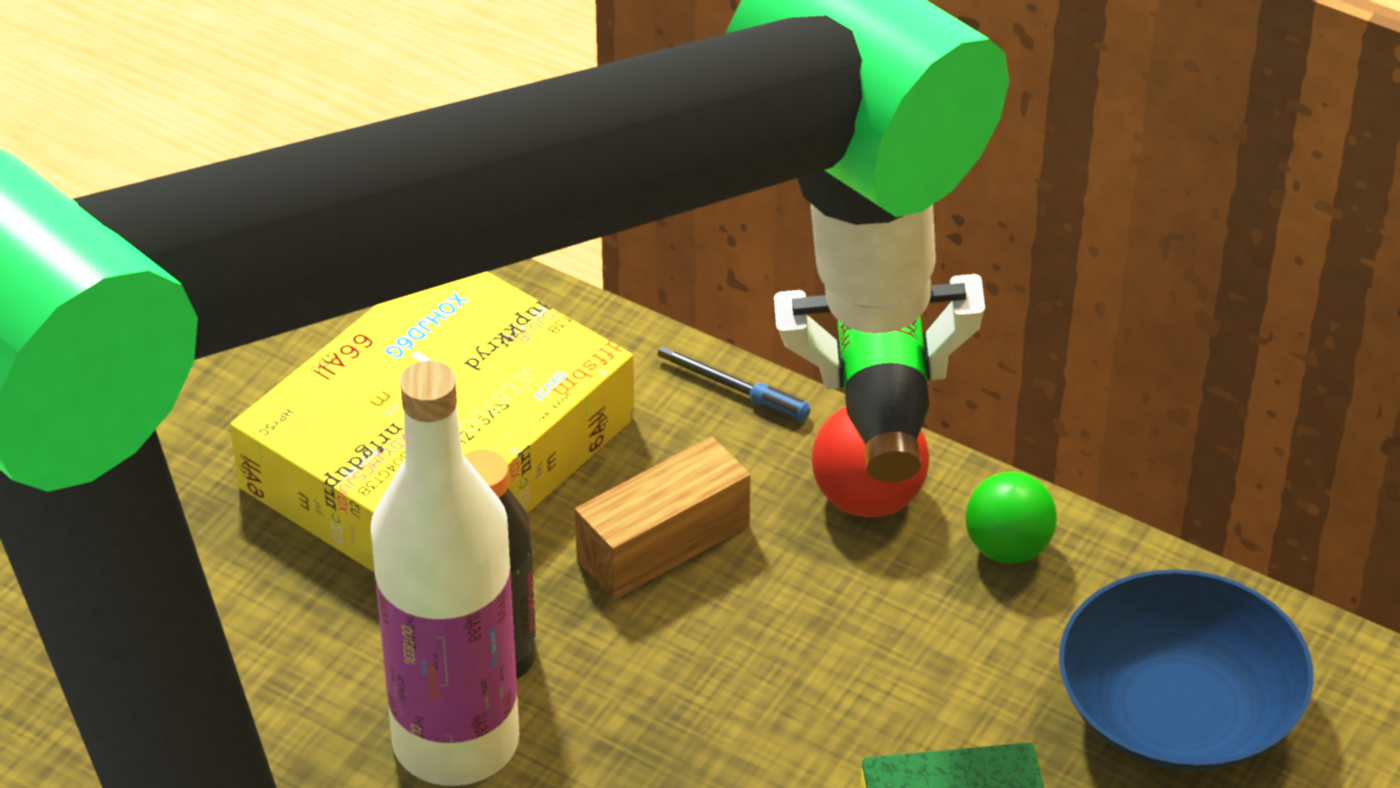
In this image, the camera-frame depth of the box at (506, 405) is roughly 7.1ft.
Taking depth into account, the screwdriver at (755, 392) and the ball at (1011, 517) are 0.7ft apart.
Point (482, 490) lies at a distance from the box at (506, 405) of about 0.9ft.
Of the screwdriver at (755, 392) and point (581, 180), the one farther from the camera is the screwdriver at (755, 392).
